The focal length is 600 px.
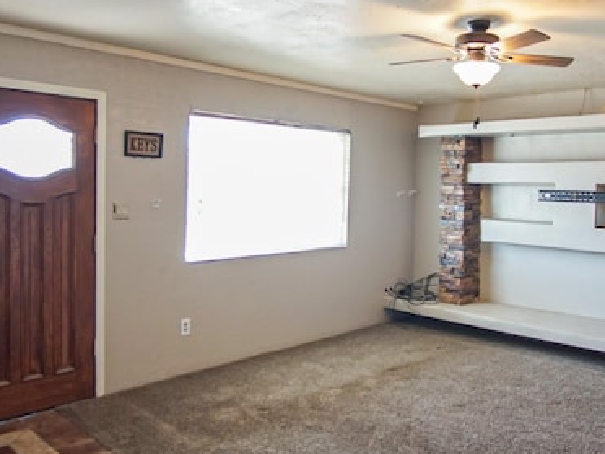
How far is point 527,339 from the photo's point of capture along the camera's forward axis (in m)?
5.65

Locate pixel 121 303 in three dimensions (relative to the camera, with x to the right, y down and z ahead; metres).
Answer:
(-1.29, 0.54, 4.45)

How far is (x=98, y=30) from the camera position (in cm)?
384

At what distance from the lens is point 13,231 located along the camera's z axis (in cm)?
395

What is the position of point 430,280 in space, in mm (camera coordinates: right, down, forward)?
(1432, 599, 6605)

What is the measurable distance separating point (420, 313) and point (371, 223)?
3.46 ft

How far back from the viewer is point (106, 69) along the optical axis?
426 cm

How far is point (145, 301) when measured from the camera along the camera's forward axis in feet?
15.0

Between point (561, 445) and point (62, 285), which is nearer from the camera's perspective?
point (561, 445)

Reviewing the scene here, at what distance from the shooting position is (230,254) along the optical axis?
5130 millimetres

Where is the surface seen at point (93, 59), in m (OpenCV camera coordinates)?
(-1.42, -1.15, 4.19)

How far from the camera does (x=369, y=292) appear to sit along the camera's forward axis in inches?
249

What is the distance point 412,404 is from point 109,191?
2.58 metres

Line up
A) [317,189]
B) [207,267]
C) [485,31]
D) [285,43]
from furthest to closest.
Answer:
[317,189] > [207,267] > [285,43] > [485,31]

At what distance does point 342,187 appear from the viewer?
6.06m

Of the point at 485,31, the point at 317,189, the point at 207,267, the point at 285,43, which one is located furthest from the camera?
the point at 317,189

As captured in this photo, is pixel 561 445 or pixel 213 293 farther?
pixel 213 293

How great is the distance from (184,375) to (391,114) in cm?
338

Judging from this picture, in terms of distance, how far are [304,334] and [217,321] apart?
102 cm

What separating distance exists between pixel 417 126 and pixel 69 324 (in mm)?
4160

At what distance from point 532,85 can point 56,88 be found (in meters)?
3.81

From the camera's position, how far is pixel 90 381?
171 inches

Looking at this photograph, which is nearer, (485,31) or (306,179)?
(485,31)
